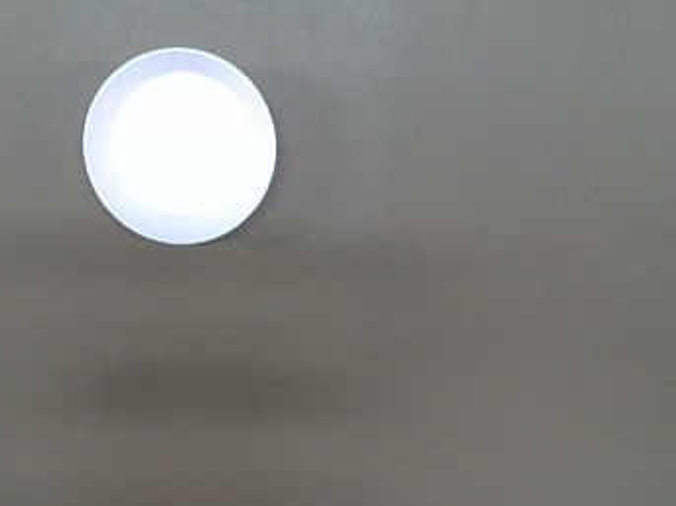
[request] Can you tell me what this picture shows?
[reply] A bright white round object, which looks like a recessed light, stands out against a plain grey surface with soft dark smudges.
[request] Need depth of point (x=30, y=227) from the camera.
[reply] about 51.2 cm
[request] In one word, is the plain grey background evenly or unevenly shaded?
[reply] unevenly
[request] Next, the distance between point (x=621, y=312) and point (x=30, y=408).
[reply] about 43.8 cm
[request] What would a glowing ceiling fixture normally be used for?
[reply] lighting a room
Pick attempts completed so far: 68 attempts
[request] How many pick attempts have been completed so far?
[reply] 68 attempts
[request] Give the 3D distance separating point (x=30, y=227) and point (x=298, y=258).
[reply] about 18.8 cm
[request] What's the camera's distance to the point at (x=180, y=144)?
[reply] about 50.9 cm
